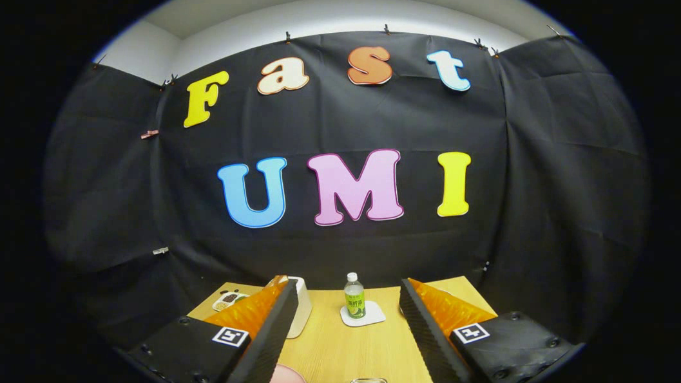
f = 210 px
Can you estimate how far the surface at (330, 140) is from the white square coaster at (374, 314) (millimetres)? 749
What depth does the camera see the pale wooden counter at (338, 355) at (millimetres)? 400
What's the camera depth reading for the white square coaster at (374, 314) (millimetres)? 576
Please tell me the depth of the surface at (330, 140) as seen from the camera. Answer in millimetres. 810
